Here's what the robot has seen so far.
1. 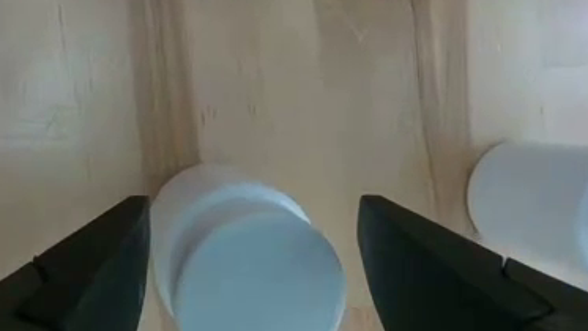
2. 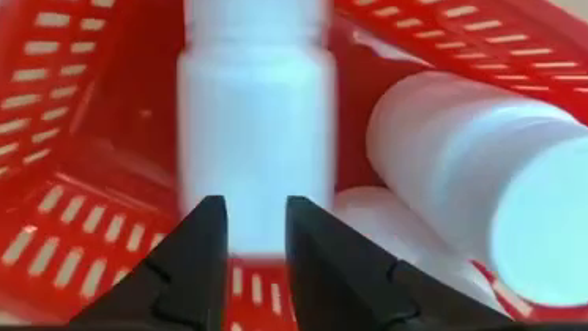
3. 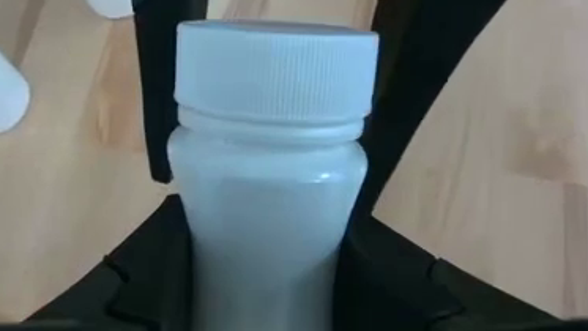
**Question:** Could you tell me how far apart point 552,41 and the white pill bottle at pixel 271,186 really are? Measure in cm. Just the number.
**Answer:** 27.7

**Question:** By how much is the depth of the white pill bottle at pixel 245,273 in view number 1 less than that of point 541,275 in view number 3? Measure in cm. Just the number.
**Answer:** 16.9

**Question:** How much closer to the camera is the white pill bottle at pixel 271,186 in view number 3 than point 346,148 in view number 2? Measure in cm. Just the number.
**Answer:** 9.1

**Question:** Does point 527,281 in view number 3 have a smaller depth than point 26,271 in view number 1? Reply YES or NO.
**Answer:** NO

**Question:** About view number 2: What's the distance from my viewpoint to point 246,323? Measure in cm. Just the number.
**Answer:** 14.0

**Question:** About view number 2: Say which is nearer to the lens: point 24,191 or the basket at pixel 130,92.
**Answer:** point 24,191

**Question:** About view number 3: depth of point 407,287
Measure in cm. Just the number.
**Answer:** 7.0

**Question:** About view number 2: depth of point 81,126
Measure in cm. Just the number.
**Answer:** 15.3

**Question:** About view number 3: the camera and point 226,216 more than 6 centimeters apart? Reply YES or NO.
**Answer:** YES

